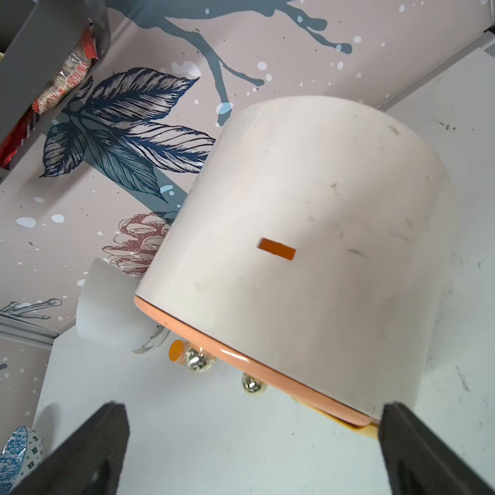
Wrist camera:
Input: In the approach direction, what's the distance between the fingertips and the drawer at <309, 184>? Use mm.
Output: 122 mm
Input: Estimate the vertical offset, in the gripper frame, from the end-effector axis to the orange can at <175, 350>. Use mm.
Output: 283 mm down
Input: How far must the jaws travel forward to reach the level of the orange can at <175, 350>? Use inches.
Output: 12.3 in
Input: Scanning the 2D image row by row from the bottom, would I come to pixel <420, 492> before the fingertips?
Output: Yes
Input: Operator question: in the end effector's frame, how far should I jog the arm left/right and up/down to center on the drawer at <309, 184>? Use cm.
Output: 3.5 cm to the right and 3.3 cm up
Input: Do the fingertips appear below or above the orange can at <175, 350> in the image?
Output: Below
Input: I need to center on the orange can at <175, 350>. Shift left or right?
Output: Left
